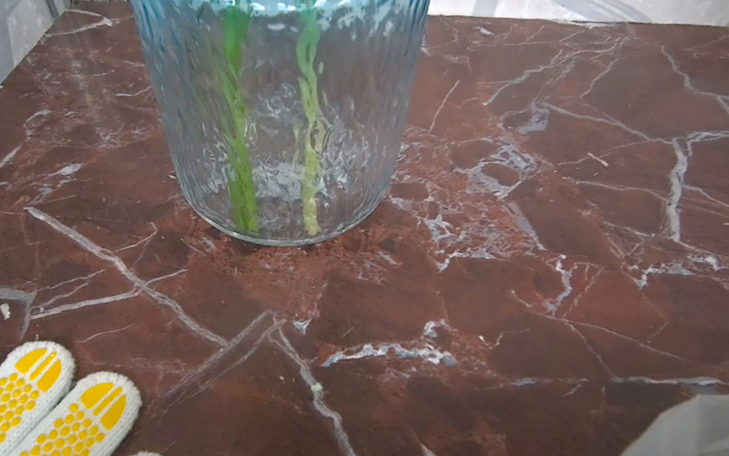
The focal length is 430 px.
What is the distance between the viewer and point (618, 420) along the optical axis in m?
0.18

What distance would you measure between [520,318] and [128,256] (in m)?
0.19

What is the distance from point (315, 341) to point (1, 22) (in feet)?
1.18

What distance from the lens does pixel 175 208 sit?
21.9cm

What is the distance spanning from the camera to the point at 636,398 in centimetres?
19.2

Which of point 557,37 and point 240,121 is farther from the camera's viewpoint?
point 557,37

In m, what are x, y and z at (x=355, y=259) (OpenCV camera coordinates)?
(-0.006, 0.015, 0.215)

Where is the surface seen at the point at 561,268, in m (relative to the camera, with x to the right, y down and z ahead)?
(0.090, 0.019, 0.229)

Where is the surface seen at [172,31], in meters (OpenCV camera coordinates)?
(-0.065, -0.063, 0.140)

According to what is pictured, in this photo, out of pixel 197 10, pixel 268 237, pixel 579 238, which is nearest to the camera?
pixel 197 10

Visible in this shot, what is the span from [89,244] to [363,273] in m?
0.14

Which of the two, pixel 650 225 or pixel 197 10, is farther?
pixel 650 225

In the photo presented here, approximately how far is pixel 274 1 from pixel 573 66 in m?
0.27

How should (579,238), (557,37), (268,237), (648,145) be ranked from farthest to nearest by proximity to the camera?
(557,37)
(648,145)
(579,238)
(268,237)

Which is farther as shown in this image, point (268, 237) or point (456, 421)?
point (268, 237)

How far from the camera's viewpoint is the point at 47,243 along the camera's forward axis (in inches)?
7.61

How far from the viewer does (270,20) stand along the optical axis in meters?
0.14

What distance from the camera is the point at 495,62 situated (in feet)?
1.11

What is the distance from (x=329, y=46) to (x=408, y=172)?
11.2 cm

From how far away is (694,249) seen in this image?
9.75 inches

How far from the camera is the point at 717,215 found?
26.6 centimetres

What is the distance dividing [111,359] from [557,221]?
0.23 m

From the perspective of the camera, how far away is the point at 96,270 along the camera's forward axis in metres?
0.19
